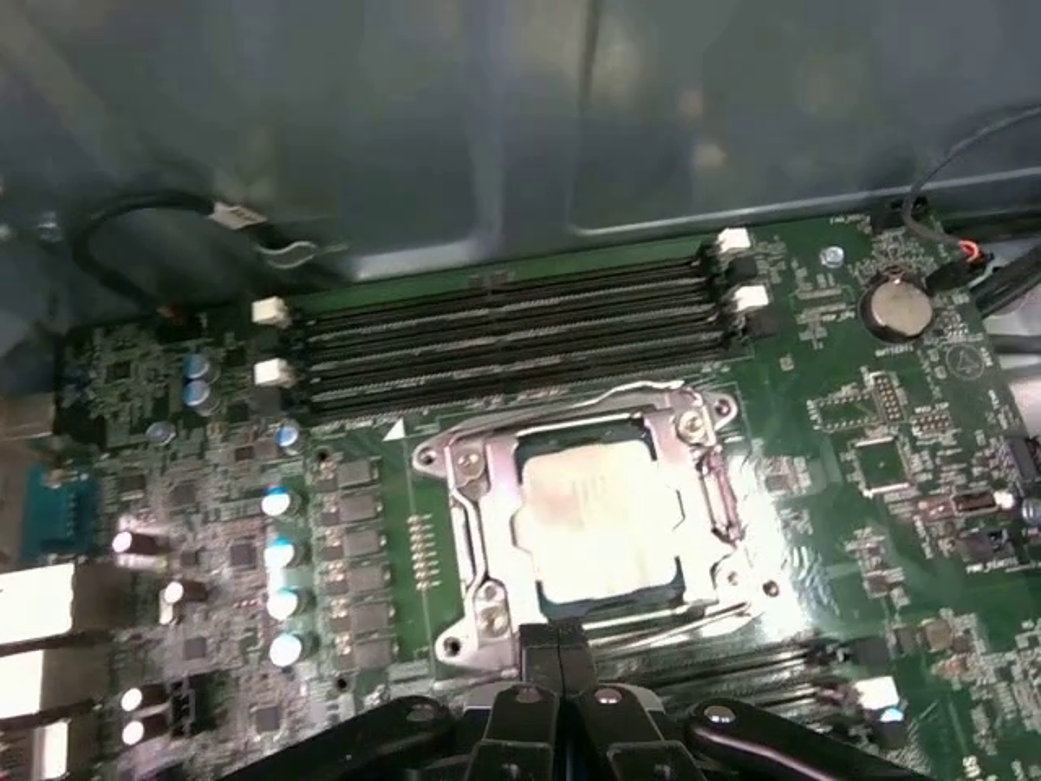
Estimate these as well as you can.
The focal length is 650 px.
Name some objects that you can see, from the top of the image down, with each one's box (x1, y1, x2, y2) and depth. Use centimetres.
black cable: [901, 104, 1041, 249]; 18.9 cm
black cable: [70, 190, 215, 309]; 15.9 cm
green computer motherboard: [60, 215, 1041, 779]; 19.6 cm
black RAM slot: [301, 257, 703, 330]; 21.3 cm
black RAM slot: [306, 285, 712, 351]; 21.1 cm
black RAM slot: [309, 319, 712, 392]; 20.8 cm
black RAM slot: [301, 338, 727, 425]; 20.4 cm
silver cylindrical capacitor: [182, 353, 218, 382]; 19.9 cm
silver cylindrical capacitor: [182, 379, 220, 417]; 19.6 cm
silver cylindrical capacitor: [275, 420, 303, 456]; 19.3 cm
silver cylindrical capacitor: [260, 485, 303, 517]; 18.7 cm
silver cylindrical capacitor: [111, 530, 169, 556]; 18.0 cm
silver cylindrical capacitor: [264, 537, 306, 571]; 18.3 cm
silver cylindrical capacitor: [163, 579, 208, 605]; 17.6 cm
silver cylindrical capacitor: [267, 587, 311, 622]; 17.9 cm
silver cylindrical capacitor: [268, 633, 316, 669]; 17.6 cm
silver cylindrical capacitor: [119, 683, 169, 713]; 17.2 cm
silver cylindrical capacitor: [122, 713, 169, 747]; 16.8 cm

